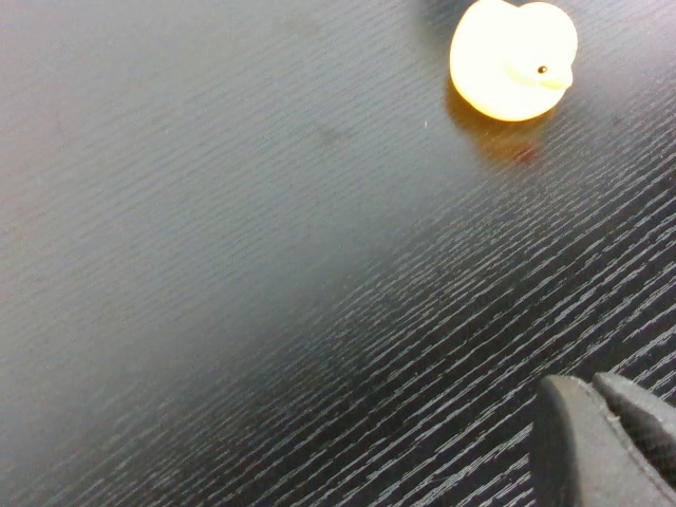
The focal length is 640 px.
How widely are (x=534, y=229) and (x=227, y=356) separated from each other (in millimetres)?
129

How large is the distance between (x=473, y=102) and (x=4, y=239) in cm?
20.0

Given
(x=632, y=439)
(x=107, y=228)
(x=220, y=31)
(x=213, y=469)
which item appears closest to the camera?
(x=632, y=439)

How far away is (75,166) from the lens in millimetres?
278

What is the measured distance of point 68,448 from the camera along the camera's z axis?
0.750ft

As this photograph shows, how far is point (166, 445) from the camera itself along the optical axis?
0.227 m

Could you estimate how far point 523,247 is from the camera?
25.1 centimetres

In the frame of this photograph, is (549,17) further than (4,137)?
No

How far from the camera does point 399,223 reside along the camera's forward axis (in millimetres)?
258

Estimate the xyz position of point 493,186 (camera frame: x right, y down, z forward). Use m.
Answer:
(0.063, -0.030, 0.263)

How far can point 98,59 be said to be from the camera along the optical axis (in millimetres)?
301

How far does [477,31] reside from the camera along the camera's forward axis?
0.257m

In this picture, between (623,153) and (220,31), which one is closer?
(623,153)

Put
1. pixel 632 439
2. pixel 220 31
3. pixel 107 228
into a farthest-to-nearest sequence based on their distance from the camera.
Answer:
1. pixel 220 31
2. pixel 107 228
3. pixel 632 439

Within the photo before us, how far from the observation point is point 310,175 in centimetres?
27.0

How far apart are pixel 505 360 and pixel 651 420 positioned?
0.140 meters

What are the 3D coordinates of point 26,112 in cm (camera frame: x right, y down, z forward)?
(-14.1, -6.6, 29.1)

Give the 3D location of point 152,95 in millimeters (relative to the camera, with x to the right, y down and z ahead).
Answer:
(-84, -74, 291)

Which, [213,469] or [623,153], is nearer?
[213,469]

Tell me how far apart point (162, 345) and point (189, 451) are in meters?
0.041

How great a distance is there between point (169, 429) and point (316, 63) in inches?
6.72

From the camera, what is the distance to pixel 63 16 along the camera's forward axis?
314 mm

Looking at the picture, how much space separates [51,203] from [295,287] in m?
0.111
